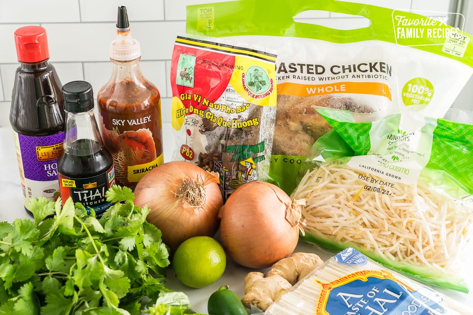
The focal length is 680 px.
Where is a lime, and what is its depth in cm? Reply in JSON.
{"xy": [199, 262], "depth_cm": 71.0}
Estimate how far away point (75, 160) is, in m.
0.730
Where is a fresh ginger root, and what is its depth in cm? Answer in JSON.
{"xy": [278, 279], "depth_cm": 70.8}
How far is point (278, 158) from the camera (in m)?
0.851
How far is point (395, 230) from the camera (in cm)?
76.9
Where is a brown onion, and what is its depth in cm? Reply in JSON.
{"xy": [180, 201], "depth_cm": 74.4}
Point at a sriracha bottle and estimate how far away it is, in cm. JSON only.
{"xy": [129, 111], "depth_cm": 77.0}
